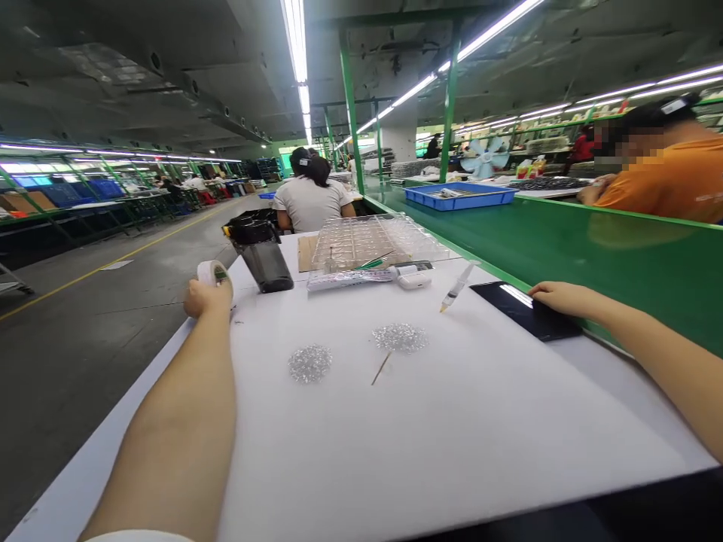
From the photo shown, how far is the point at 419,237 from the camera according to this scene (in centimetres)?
69.0

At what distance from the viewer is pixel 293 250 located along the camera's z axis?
73.8cm

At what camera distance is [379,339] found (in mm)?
315

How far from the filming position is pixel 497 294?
15.56 inches

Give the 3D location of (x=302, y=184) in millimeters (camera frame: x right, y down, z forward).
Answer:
(-333, -636, 1311)

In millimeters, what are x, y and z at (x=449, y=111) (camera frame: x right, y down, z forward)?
(539, -1311, 1501)

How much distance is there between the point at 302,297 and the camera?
0.452 m

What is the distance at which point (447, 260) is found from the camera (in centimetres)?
57.3

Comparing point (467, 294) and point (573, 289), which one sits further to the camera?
point (467, 294)

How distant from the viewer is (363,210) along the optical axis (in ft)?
6.073

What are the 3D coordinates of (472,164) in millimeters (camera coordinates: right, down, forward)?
(851, -1094, 1878)

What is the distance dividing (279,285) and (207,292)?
0.147m

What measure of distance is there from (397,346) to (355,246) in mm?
424

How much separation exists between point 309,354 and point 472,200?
43.73 inches

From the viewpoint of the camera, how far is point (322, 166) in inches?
50.54

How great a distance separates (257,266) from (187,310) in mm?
151

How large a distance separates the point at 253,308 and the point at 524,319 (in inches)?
17.07

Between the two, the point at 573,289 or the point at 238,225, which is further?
the point at 238,225

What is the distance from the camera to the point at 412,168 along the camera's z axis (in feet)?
8.979

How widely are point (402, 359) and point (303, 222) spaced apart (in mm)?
1271
